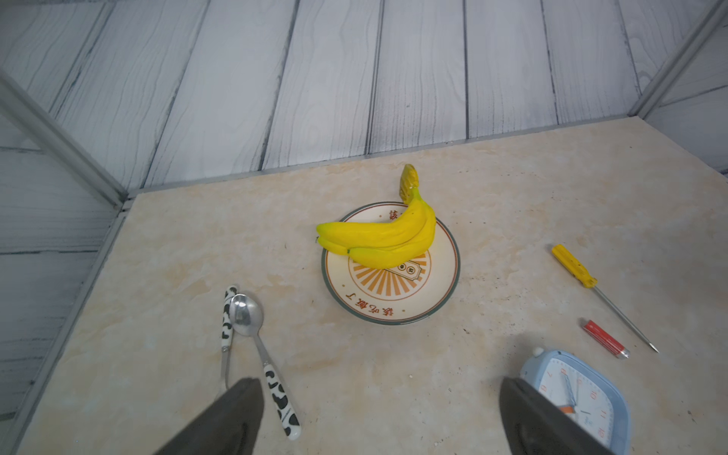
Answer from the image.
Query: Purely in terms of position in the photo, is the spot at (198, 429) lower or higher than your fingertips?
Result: lower
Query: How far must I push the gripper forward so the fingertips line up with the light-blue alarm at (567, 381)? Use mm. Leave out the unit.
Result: 112
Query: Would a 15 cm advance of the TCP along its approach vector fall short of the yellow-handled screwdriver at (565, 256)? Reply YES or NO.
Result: YES
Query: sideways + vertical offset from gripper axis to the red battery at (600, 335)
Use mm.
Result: right 277, down 147
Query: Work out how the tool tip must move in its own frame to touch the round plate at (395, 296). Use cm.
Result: right 3.1, down 13.0, forward 21.4
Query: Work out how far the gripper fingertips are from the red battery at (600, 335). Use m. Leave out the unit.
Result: 0.355
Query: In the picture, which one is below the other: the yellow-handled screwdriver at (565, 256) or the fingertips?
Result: the fingertips
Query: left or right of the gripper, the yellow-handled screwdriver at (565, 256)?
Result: right
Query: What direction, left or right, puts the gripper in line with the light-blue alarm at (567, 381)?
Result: right
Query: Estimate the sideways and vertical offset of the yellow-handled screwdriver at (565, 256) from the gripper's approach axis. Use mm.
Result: right 279, down 97
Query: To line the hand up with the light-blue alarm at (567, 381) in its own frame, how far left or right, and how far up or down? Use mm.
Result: right 202, down 152
